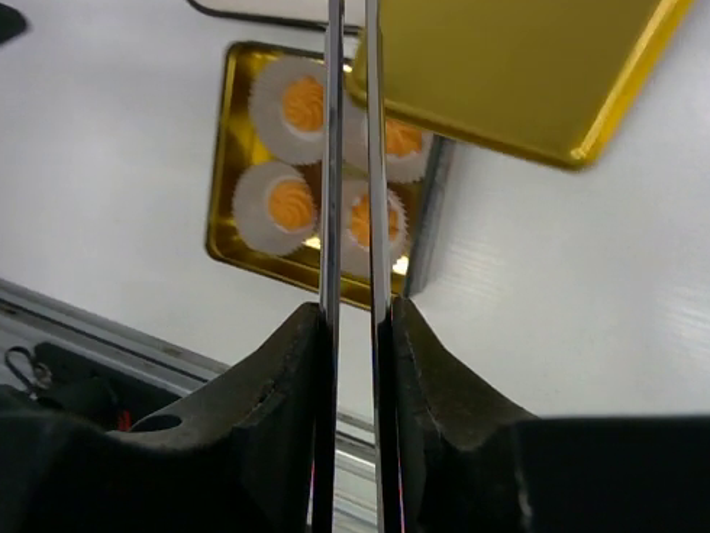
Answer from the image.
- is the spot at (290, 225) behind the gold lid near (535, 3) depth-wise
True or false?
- true
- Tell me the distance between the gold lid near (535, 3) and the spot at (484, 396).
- 321 mm
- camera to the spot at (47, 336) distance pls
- 636 mm
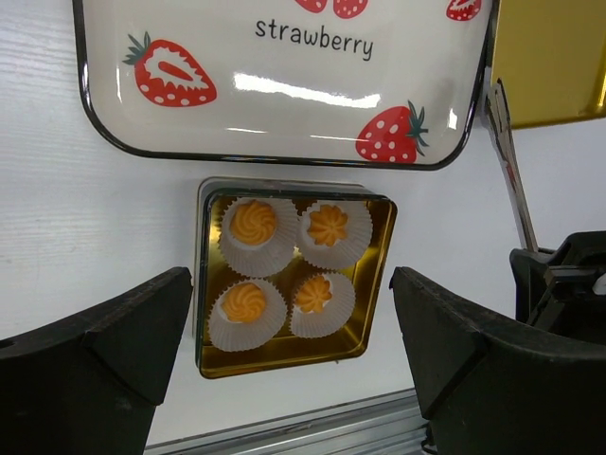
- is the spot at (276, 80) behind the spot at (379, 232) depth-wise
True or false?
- false
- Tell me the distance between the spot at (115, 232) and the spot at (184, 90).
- 127 mm
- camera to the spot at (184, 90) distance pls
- 284 mm
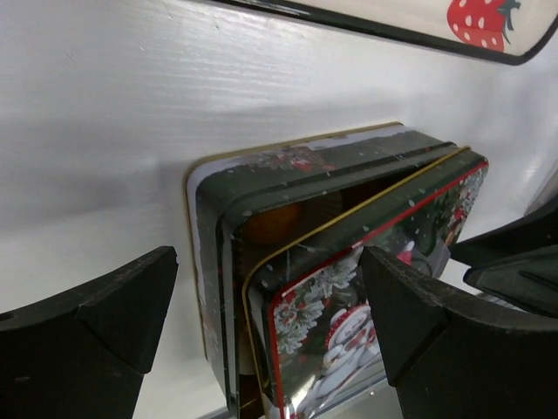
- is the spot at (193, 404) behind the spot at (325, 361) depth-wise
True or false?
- true
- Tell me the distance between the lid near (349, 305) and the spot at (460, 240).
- 283 mm
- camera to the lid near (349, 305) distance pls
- 180 mm
